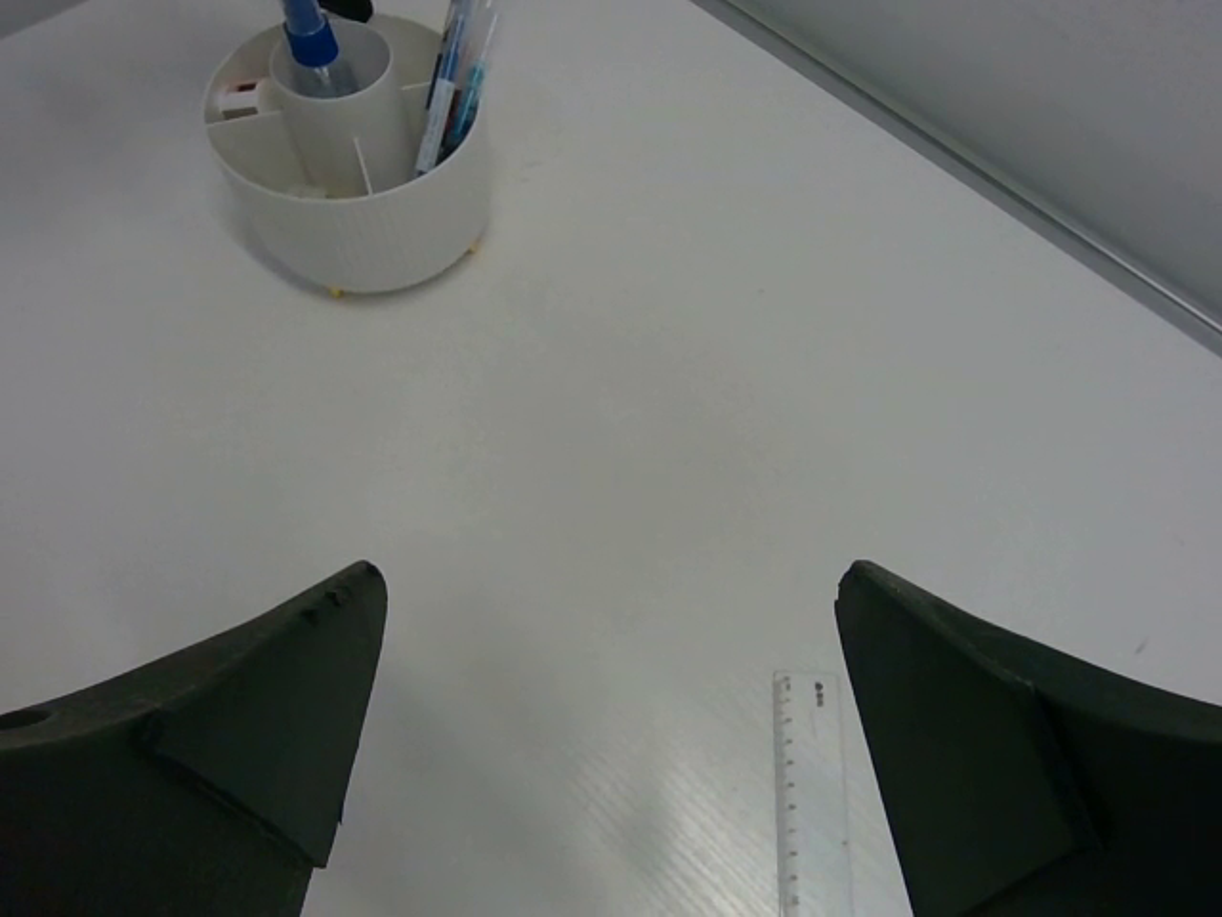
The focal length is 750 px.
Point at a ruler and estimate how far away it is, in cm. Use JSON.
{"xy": [812, 810], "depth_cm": 35.3}
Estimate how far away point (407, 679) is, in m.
0.366
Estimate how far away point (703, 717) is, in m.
0.368
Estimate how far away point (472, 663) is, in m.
0.372
